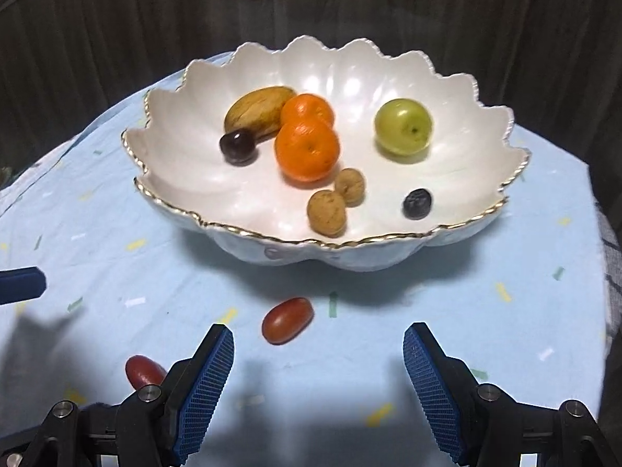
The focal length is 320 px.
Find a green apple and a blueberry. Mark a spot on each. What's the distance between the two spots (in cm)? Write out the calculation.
Green apple: pixel (401, 122), depth ≈ 23.0 cm
Blueberry: pixel (239, 143), depth ≈ 23.7 cm
Gap across the image ≈ 12.7 cm
Depth gap = 23.7 - 23.0 = 0.7 cm
Distance = √(gap across the image² + depth gap²) = √(12.7² + 0.7²) = 12.7 cm
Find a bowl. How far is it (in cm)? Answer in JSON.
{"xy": [248, 207], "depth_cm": 21.9}
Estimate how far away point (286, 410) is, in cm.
14.1
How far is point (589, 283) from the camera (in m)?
0.177
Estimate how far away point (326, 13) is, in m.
0.440
